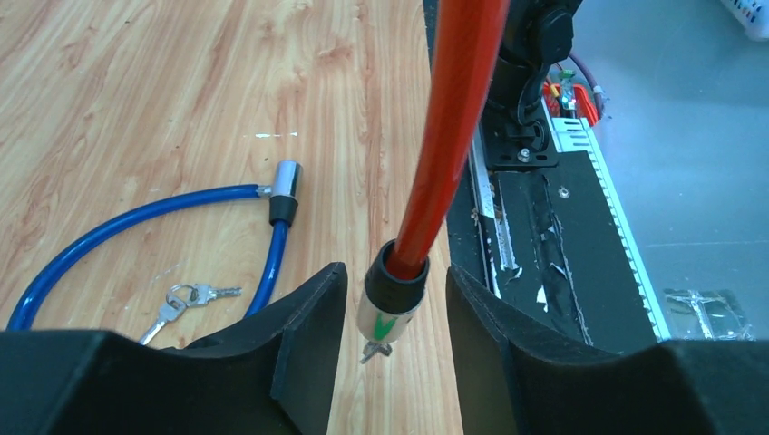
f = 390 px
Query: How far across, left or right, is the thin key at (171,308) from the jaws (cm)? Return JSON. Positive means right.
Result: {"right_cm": -17}
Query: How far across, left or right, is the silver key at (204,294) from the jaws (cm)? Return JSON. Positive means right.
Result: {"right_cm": -15}
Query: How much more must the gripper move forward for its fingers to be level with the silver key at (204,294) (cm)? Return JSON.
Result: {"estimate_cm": 7}
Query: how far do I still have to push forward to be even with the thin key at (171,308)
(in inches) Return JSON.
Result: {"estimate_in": 2}
